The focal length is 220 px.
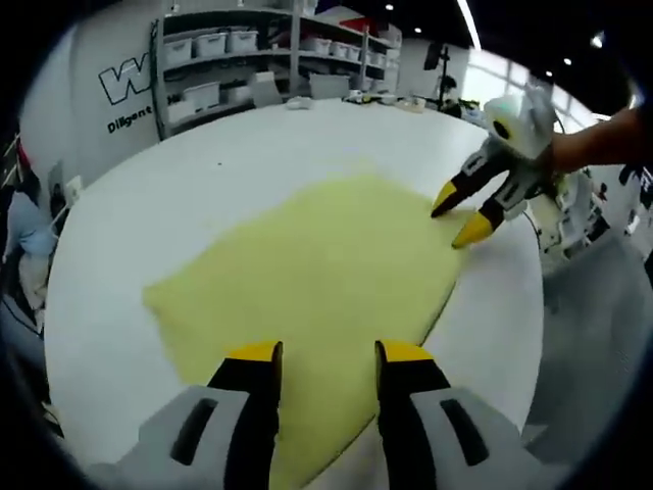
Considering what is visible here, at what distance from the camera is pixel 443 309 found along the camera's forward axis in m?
0.17

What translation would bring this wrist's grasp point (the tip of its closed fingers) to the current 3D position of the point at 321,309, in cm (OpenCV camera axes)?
(-0.4, 0.2, 4.5)

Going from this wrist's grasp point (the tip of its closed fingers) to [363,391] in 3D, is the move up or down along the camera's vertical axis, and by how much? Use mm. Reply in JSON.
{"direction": "down", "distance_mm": 50}

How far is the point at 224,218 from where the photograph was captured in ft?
0.81

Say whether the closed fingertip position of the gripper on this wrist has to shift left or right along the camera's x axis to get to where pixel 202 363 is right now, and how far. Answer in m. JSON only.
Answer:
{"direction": "left", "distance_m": 0.094}

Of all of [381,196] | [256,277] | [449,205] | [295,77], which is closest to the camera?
[256,277]

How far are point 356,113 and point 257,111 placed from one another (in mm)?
461

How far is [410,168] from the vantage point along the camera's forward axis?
385mm

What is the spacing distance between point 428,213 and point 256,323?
0.25m

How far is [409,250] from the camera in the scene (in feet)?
0.73

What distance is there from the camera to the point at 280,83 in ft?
7.71

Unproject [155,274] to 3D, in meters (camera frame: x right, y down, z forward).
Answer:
(-0.192, 0.033, 0.179)

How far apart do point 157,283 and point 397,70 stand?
5789mm

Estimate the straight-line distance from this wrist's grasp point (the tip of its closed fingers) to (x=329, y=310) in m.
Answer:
0.04

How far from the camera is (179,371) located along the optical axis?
116 mm

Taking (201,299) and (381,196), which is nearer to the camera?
(201,299)

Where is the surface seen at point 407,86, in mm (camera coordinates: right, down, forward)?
(1879, -3849, 4009)

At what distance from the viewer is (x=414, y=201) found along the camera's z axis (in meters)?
0.29

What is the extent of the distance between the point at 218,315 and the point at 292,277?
0.241 feet

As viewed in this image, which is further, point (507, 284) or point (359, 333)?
point (507, 284)

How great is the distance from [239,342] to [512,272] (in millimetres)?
308

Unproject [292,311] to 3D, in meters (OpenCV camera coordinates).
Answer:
(-0.030, 0.054, 0.165)

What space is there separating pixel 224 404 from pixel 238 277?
0.462 feet

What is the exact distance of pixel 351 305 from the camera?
17.3 centimetres

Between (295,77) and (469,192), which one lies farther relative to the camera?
(295,77)

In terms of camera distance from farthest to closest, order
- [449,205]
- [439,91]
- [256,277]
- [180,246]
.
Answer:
[439,91] → [449,205] → [180,246] → [256,277]

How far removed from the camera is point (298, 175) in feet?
1.10
